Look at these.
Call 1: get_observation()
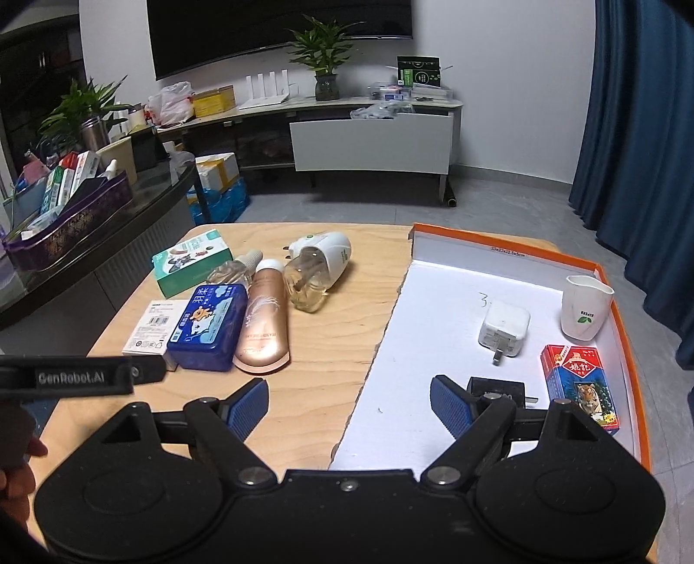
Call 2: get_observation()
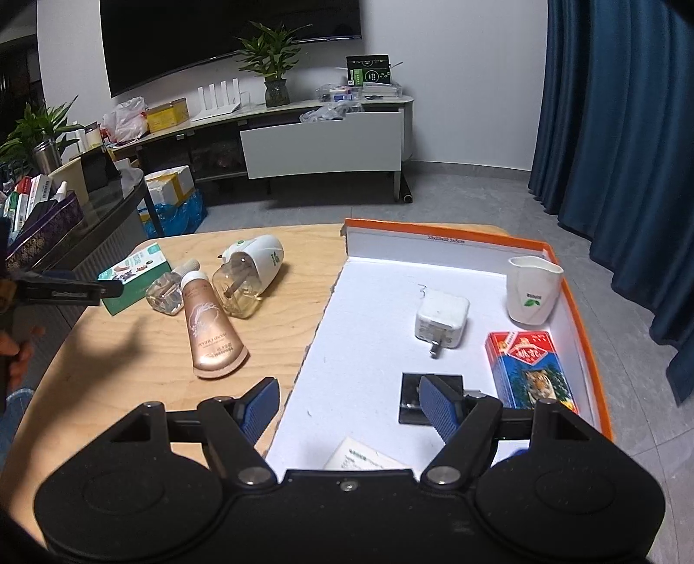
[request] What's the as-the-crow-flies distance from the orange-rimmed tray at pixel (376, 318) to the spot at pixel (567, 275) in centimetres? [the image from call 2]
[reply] 96.7 cm
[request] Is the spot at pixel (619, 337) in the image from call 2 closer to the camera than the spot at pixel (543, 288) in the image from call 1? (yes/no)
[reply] No
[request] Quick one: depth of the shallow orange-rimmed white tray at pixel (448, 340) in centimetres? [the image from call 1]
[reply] 28.0 cm
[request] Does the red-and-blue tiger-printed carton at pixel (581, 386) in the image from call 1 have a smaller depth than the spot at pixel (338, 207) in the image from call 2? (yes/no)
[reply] Yes
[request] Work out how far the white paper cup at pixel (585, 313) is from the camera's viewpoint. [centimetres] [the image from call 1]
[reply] 24.0 cm
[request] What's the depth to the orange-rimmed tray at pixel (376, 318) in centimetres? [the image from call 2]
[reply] 29.1 cm
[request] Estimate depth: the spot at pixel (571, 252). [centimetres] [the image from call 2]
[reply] 102.4 cm
